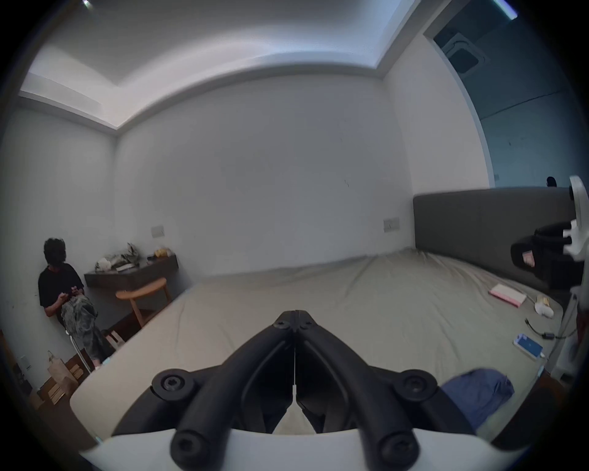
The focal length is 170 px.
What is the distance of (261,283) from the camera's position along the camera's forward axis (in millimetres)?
1160

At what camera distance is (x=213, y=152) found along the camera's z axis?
1.304 metres

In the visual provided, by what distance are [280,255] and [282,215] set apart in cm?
32.8

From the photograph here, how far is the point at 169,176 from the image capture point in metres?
1.312

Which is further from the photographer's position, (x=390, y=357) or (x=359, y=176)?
(x=359, y=176)

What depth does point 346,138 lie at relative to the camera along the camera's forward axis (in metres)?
1.315

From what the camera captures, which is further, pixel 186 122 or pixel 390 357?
pixel 186 122

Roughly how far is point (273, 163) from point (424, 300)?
137.3cm

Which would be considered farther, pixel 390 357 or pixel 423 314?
pixel 423 314

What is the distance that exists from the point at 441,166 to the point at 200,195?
199.9 centimetres

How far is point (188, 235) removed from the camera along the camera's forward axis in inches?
54.57

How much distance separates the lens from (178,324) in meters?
0.674

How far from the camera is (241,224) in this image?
1.387m

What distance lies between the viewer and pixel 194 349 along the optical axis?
1.682ft

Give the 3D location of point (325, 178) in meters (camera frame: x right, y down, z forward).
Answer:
(0.255, -0.467, 1.357)

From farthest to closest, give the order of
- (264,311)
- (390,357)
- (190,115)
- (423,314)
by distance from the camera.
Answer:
1. (190,115)
2. (264,311)
3. (423,314)
4. (390,357)

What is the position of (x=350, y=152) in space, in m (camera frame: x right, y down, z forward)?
(0.473, -0.718, 1.330)

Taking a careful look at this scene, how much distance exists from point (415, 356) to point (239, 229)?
138.6 cm

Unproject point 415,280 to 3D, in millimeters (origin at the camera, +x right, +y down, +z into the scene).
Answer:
(705, 256, 837)

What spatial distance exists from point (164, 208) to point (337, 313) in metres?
1.680

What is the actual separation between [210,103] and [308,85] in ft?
3.132

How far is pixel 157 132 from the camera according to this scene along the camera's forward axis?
124.7cm

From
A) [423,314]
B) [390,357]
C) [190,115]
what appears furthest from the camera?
[190,115]
